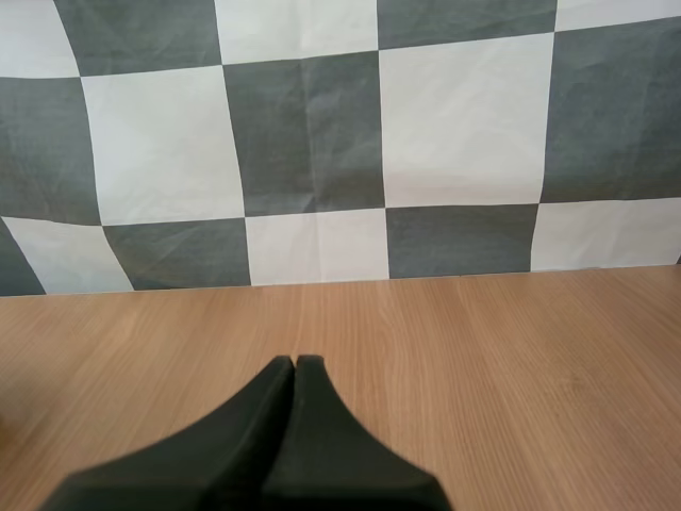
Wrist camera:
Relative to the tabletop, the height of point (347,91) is 0.195 metres.
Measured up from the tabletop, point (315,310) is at 0.000 metres.
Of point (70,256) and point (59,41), point (70,256) is lower.
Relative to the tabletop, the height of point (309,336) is 0.000 metres.
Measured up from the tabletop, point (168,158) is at 0.141 metres.
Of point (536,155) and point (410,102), point (410,102) is higher.
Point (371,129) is 0.159 metres above the tabletop.
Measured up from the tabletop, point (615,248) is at 0.026 metres.
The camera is 0.238 metres above the tabletop.
